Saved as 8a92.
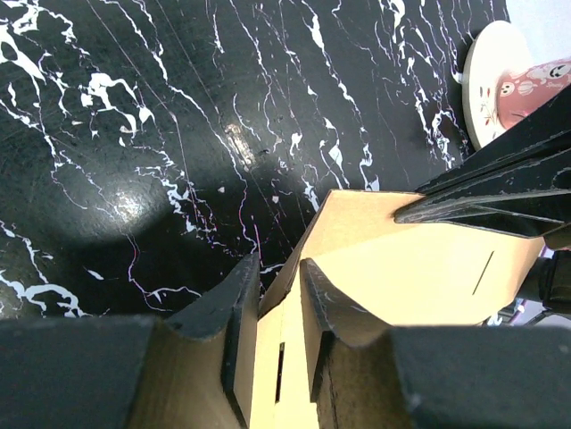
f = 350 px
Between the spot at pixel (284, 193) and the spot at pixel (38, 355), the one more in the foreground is the spot at pixel (38, 355).
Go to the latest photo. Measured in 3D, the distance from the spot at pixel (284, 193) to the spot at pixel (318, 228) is 0.12 metres.
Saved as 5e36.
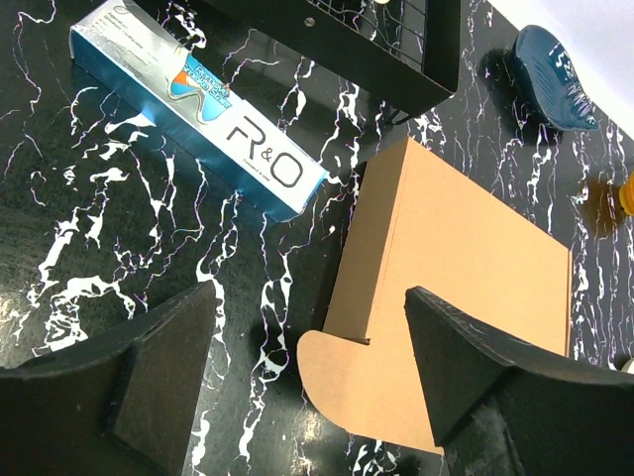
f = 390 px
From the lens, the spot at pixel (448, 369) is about 0.11 metres away.
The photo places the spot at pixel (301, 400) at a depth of 0.31 metres.
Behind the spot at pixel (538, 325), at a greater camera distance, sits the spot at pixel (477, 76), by 0.14 metres.
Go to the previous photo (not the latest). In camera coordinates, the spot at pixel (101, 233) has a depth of 0.22 metres.
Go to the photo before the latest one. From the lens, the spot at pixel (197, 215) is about 0.25 metres away.
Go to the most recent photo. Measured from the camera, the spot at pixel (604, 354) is 0.56 metres away.
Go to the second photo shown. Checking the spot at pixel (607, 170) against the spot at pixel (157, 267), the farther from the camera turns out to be the spot at pixel (607, 170).
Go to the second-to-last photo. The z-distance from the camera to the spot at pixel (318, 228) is 0.18 metres.
